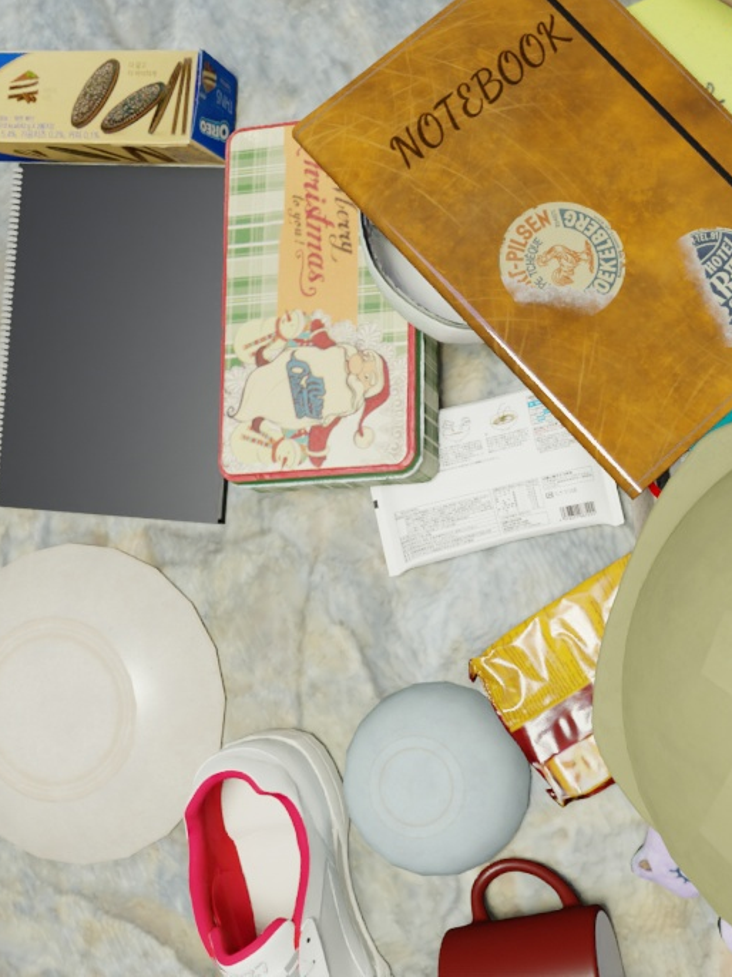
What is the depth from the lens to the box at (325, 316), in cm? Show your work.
Edge pixels: (288, 123), (286, 487)
Real size parallel to the image plane ≈ 19.9 cm
Size in the image = √((288 − 286)² + (487 − 123)²) = 364 px
Focal length ≈ 1310 px
Distance from the camera = focal length × real size / size in the image = 1310 × 19.9 / 364 = 71.6 cm
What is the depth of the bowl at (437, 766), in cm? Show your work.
Edge pixels: (437, 681), (437, 875)
Real size parallel to the image plane ≈ 10.5 cm
Size in the image = 875 − 681 = 194 px
Distance from the camera = focal length × real size / size in the image = 1310 × 10.5 / 194 = 70.9 cm
